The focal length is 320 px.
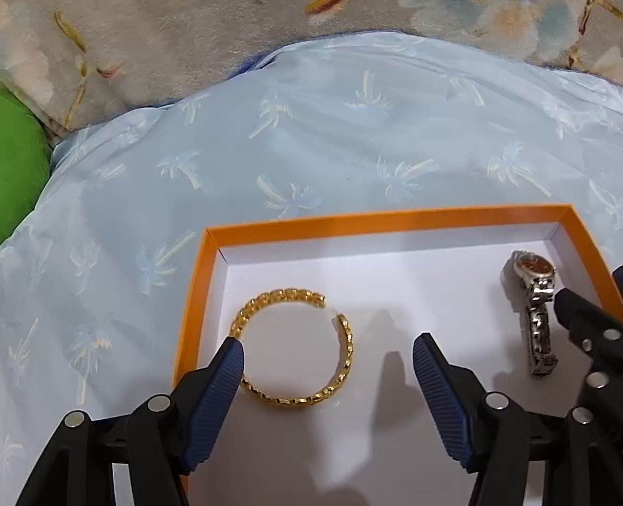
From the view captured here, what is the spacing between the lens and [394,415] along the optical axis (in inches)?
4.77

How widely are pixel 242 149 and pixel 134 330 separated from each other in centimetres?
15.9

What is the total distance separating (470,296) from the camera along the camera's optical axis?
0.491ft

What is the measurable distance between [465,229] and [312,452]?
0.453 feet

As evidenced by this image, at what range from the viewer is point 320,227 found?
6.44 inches

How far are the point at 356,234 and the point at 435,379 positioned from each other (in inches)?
3.66

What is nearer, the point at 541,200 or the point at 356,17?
the point at 541,200

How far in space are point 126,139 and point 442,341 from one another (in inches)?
13.33

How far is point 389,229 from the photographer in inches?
6.42

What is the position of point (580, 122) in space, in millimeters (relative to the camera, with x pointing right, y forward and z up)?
(254, 200, 127)

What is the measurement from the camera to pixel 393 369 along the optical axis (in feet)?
0.44

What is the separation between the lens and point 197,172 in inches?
9.25

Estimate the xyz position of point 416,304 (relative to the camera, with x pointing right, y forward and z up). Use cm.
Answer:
(5.3, 15.2, -2.6)

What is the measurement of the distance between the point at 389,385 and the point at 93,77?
1.412 ft

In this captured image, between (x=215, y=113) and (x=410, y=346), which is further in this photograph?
(x=215, y=113)

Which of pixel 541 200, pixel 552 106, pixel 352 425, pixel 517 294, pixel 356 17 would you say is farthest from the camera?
pixel 356 17

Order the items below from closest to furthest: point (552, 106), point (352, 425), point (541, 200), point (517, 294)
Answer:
point (352, 425)
point (517, 294)
point (541, 200)
point (552, 106)

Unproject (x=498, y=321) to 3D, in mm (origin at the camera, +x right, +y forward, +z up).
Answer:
(95, 140, -35)

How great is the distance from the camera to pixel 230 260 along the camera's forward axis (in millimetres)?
179

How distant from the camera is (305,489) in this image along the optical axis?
0.10 metres

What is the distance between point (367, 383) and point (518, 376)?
7.5 cm

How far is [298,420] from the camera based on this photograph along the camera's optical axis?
12.5 cm

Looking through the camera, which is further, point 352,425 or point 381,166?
point 381,166
